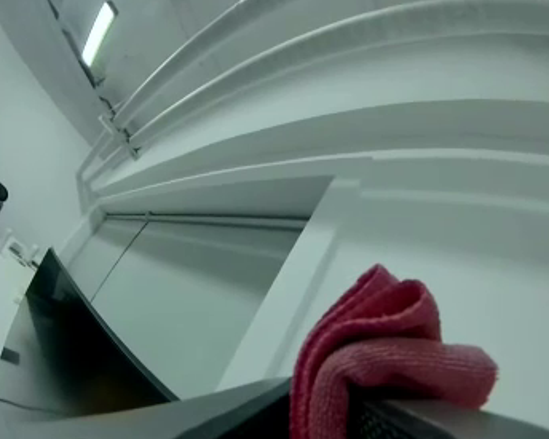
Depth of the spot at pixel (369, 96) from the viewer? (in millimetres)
That's 760 mm.
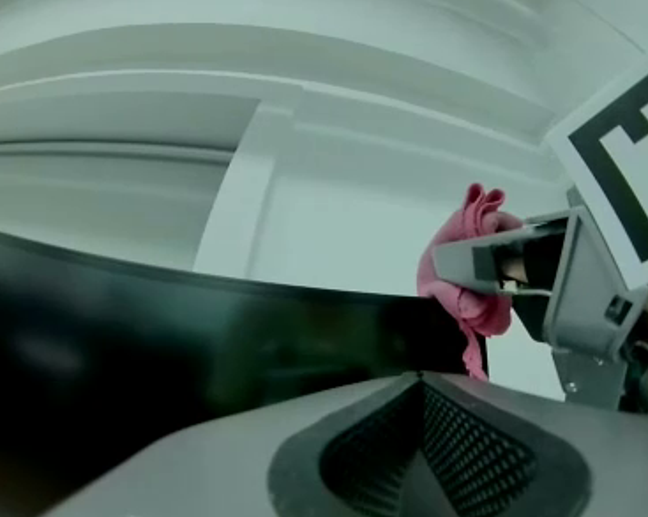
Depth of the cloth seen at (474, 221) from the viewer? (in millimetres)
That's 162 mm.
